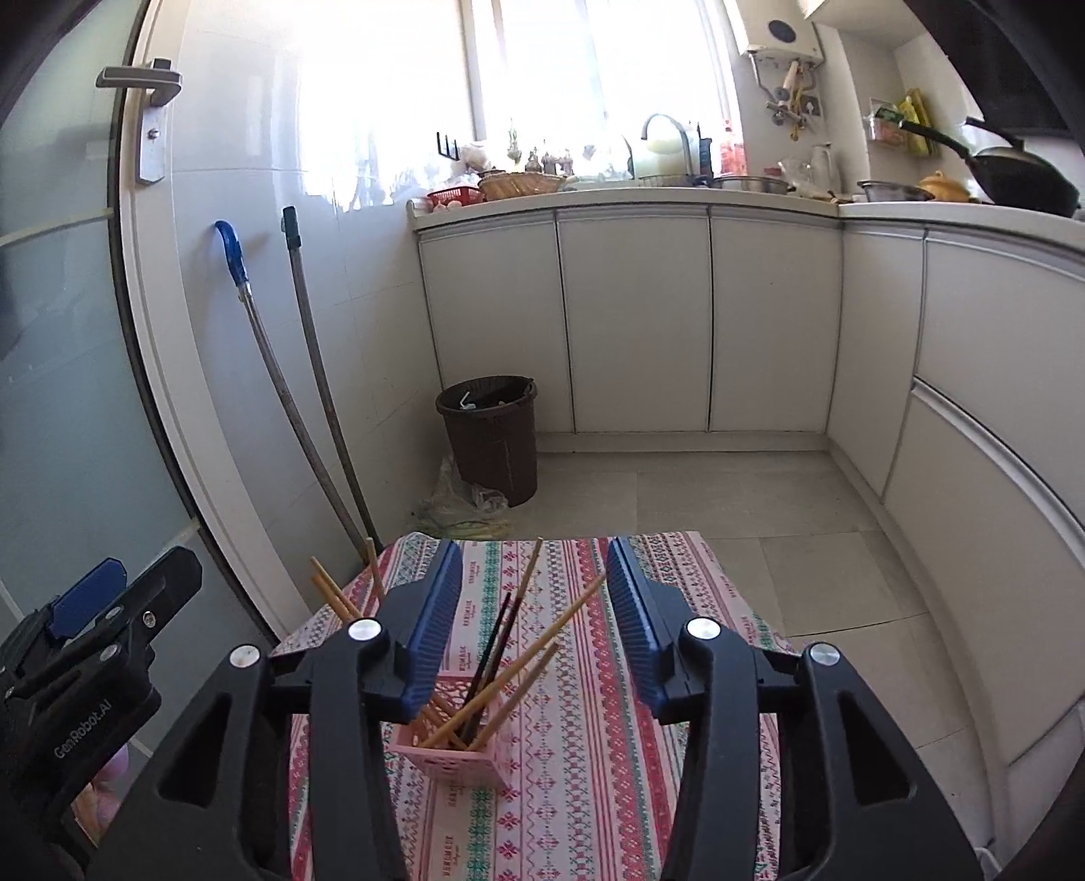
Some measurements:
Question: Which has the lower depth value, the pink lattice holder or the patterned cloth?
(A) the pink lattice holder
(B) the patterned cloth
Answer: A

Question: 10 centimeters wide hole, the dark bin pass or not
(A) No
(B) Yes
Answer: A

Question: Distance, the pink lattice holder @ (483, 769) to the dark bin @ (491, 438)?
(A) 155.5 centimeters
(B) 77.8 centimeters
Answer: B

